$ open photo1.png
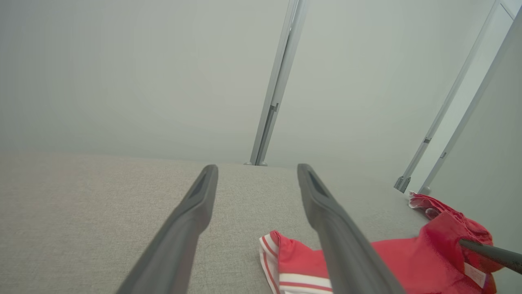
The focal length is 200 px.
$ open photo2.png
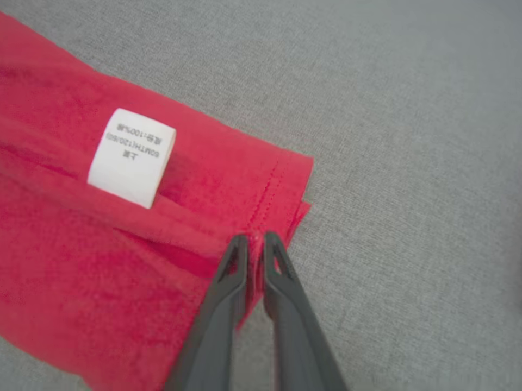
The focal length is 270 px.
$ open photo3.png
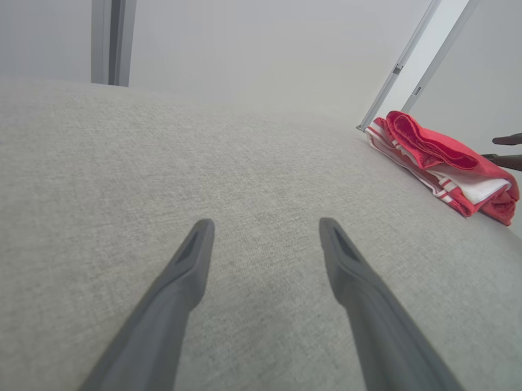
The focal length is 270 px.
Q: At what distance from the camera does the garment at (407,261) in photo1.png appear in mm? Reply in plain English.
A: 297 millimetres from the camera.
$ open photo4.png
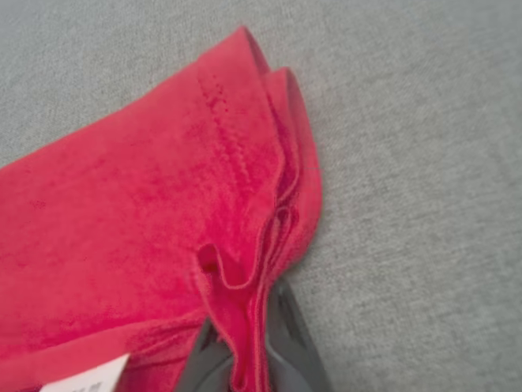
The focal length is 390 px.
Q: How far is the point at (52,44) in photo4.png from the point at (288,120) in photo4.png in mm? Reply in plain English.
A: ~165 millimetres
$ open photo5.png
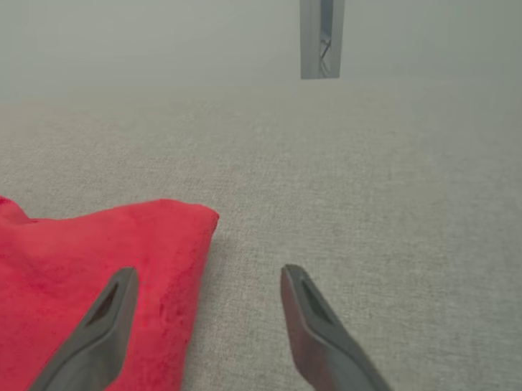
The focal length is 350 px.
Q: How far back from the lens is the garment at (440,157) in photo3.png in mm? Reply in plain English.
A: Somewhere near 299 millimetres.
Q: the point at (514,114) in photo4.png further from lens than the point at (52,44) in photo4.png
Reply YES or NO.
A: NO.
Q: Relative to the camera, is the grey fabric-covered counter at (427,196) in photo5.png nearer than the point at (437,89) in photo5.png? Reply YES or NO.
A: YES.
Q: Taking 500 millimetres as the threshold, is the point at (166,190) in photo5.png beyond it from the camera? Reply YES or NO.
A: NO.
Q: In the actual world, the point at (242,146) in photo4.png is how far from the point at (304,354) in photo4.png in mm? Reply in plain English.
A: I get 60 millimetres.
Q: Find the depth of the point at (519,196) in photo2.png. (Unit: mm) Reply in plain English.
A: Its depth is about 169 millimetres.
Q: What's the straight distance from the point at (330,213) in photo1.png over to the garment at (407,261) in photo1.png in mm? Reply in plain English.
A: The distance is about 332 millimetres.
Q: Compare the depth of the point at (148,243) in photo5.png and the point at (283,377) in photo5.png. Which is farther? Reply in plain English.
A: That's the point at (148,243) in photo5.png.
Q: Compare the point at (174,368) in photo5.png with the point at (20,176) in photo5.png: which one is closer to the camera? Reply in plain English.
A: The nearer one is the point at (174,368) in photo5.png.
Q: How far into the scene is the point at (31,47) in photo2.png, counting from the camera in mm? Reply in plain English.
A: 144 millimetres or so.
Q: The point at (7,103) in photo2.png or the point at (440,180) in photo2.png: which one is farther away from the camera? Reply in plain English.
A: The point at (440,180) in photo2.png lies farther out.
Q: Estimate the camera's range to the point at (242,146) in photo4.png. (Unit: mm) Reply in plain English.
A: Around 112 millimetres.
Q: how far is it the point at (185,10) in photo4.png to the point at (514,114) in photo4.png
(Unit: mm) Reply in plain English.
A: My estimate is 131 millimetres.
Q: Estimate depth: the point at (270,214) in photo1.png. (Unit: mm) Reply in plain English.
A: The depth is 332 millimetres.
